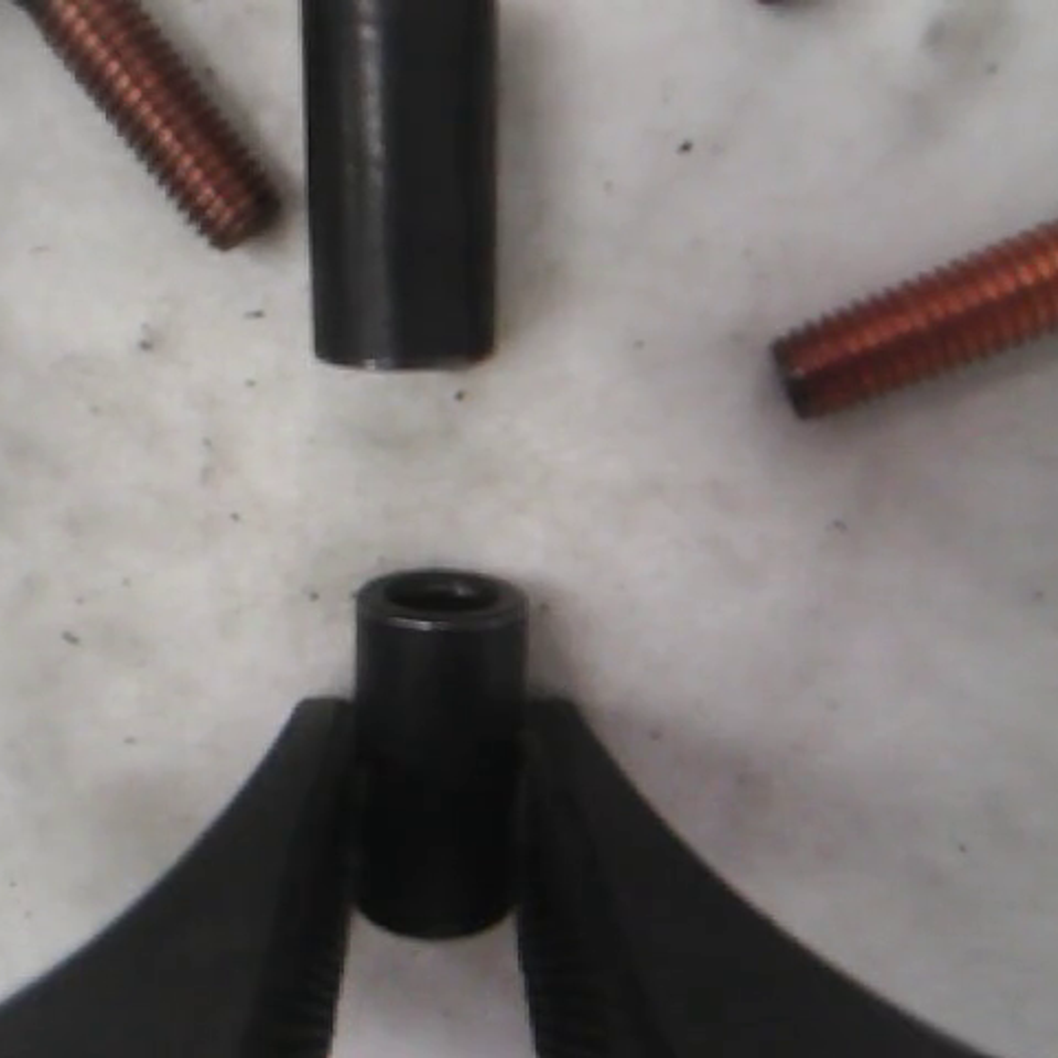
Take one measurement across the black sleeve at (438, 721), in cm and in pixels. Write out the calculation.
Real span ≈ 3.6 cm
Edge pixels: (433, 935), (443, 569)
Apparent span = √((443 − 433)² + (935 − 569)²) = 366 px
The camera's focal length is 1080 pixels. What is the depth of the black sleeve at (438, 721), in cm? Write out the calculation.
Depth = focal length × real span ÷ apparent span = 1080 × 3.6 ÷ 366 = 10.6 cm
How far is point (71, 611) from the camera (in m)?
0.126
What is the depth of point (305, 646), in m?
0.122
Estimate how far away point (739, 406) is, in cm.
10.9
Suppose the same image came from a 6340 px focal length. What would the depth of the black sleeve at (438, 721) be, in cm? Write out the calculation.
Depth = focal length × real span ÷ apparent span = 6340 × 3.6 ÷ 366 = 62.4 cm
